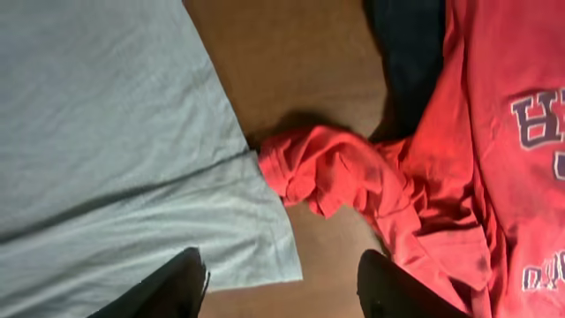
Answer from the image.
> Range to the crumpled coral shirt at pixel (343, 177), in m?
0.25 m
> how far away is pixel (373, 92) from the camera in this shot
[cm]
27 cm
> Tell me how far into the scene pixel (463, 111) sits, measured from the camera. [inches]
9 in
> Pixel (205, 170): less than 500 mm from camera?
yep
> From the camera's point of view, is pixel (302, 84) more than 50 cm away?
nope
